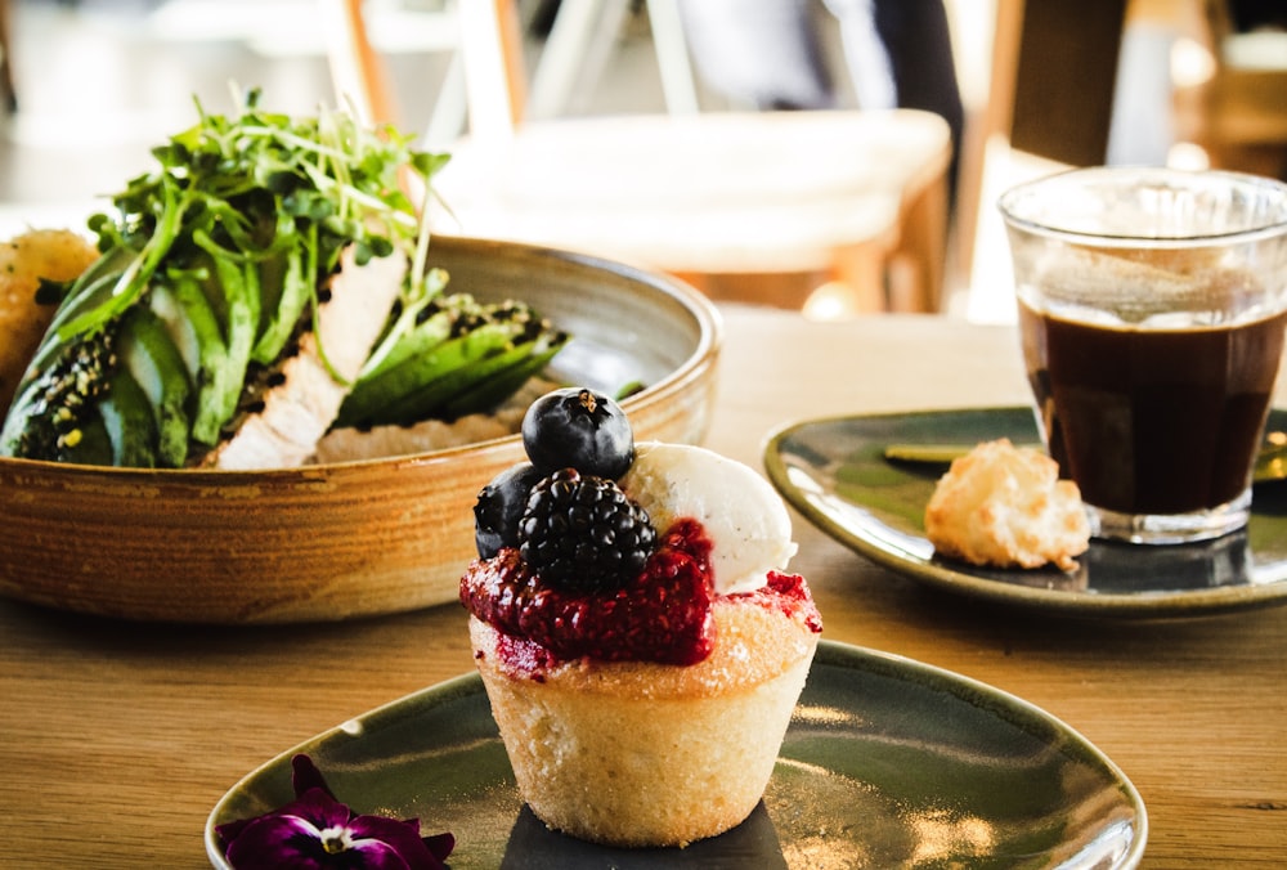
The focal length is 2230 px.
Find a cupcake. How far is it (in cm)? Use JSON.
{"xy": [635, 627], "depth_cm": 39.3}
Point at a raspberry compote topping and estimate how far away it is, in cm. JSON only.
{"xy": [618, 613], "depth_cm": 39.3}
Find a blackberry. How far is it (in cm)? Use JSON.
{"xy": [584, 532], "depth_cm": 38.7}
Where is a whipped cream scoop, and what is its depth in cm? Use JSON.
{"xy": [716, 509], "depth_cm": 40.2}
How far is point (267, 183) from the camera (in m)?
0.557
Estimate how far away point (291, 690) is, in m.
0.469
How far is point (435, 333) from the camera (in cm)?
59.2
